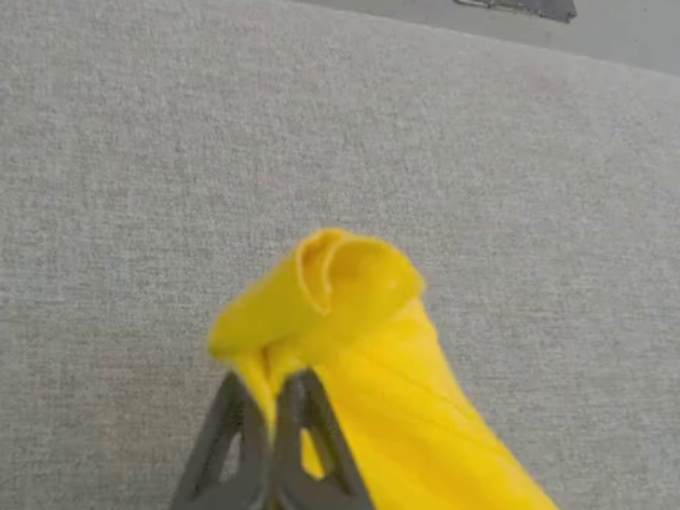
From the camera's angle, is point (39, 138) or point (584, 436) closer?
point (39, 138)

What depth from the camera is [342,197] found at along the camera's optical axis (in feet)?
0.692

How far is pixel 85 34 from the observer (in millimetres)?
202

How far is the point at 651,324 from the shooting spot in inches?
9.45

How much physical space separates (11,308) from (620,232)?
0.194 m

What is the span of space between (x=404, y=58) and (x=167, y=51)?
0.265 feet

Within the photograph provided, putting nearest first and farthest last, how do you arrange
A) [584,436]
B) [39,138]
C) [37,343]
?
[37,343]
[39,138]
[584,436]

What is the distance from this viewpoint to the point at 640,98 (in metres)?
0.299

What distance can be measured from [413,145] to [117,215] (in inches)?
3.83

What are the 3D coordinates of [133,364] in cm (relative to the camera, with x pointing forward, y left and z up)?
(16.3, 4.8, -2.5)

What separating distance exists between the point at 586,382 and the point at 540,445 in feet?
0.092

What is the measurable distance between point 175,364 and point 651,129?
210mm

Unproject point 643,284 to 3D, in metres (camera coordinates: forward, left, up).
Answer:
(0.247, -0.097, -0.010)

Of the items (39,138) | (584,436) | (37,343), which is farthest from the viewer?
(584,436)

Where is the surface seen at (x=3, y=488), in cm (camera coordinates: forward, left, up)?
(13.9, 7.0, -4.8)

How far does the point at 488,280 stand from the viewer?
0.219 m

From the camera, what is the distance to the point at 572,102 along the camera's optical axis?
0.278 metres

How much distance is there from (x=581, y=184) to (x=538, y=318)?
0.198 ft

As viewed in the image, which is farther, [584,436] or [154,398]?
[584,436]

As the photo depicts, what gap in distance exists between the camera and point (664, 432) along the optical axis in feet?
0.729

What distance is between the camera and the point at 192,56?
0.213 meters

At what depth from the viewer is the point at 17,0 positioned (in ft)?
0.649
